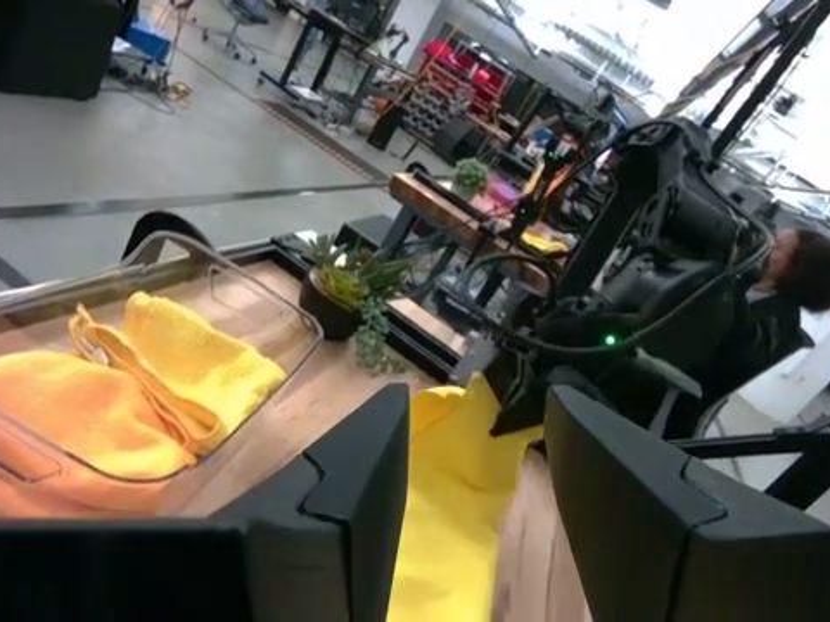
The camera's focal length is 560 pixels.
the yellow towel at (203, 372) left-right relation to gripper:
left
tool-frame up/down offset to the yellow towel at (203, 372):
down by 0.144 m
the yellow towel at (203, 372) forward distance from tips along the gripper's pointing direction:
0.316 m
